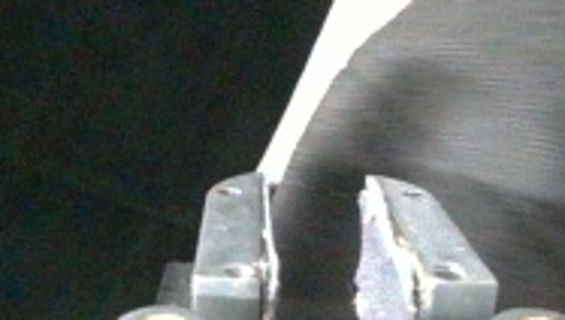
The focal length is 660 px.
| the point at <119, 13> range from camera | 46.1 inches |
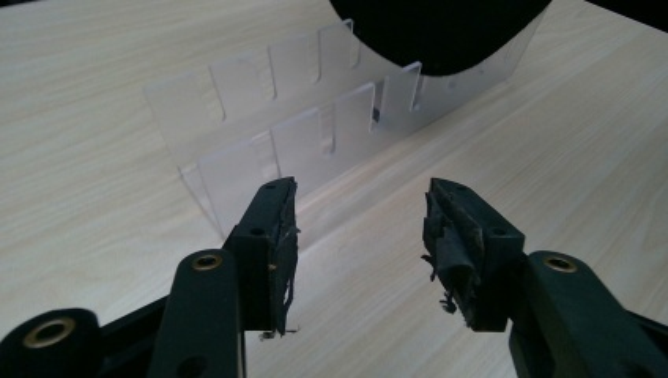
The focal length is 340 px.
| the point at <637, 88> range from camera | 13.0 inches |
